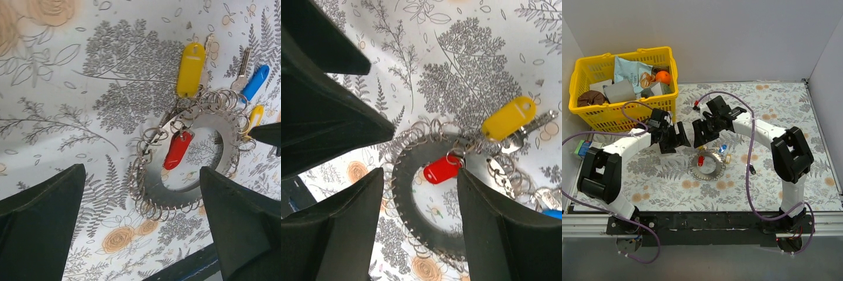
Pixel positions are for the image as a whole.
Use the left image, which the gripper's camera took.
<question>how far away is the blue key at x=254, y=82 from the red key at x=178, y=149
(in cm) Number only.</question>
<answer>11.7</answer>
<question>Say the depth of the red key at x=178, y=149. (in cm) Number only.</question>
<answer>23.6</answer>
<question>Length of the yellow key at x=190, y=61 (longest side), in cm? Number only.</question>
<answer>4.7</answer>
